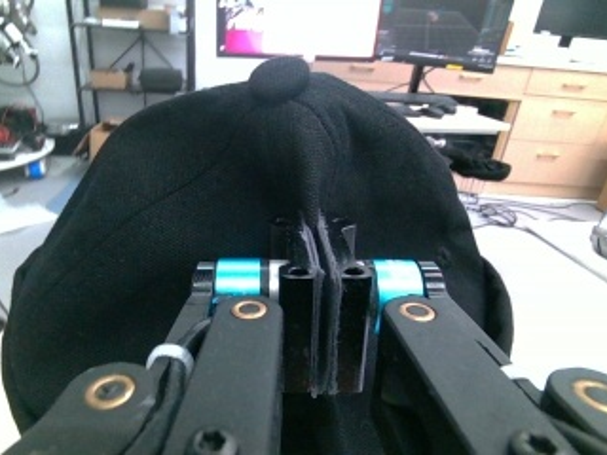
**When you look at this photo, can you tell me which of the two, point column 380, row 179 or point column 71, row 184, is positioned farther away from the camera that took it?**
Point column 71, row 184

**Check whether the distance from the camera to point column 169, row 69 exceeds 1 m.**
Yes

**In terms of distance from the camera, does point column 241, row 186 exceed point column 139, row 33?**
No

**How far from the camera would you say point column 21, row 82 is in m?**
2.56 m

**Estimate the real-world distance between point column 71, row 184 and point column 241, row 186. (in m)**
2.52 m

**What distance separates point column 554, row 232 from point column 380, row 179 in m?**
2.56 m

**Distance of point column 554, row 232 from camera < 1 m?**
No

